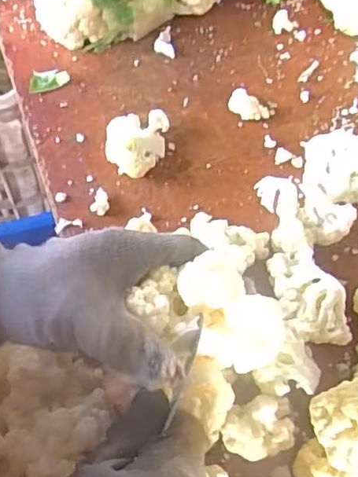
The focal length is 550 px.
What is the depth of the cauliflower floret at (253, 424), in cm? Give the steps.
Edges: (221, 429), (294, 429)
Actual size ~ 4.6 cm
Size in pixels = 294 - 221 = 73 px
Depth = focal length * actual size / size in pixels = 550 * 4.6 / 73 = 34.7 cm
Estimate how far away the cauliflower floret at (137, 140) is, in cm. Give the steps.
Edges: (133, 113), (133, 179)
Actual size ~ 5.3 cm
Size in pixels = 179 - 113 = 66 px
Depth = focal length * actual size / size in pixels = 550 * 5.3 / 66 = 44.2 cm
